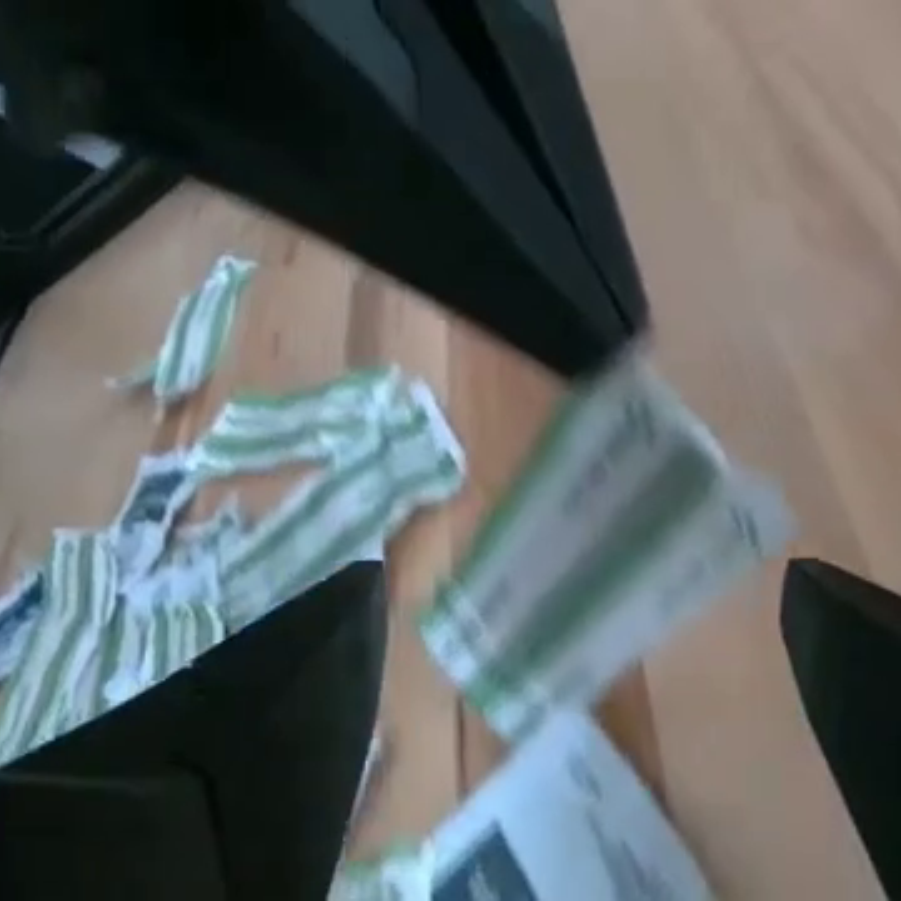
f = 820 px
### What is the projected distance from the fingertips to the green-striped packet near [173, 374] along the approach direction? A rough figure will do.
about 23 cm

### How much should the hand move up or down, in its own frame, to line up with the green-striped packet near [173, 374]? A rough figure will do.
down by 3 cm

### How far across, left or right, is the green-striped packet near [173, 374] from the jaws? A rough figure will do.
left by 16 cm

